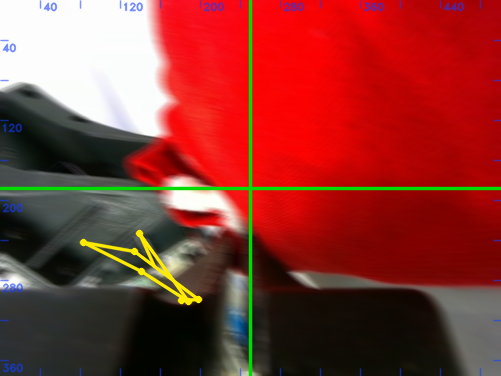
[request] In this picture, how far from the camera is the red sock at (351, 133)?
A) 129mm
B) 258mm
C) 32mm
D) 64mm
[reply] D
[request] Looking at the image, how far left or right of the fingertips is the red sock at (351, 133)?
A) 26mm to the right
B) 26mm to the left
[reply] A
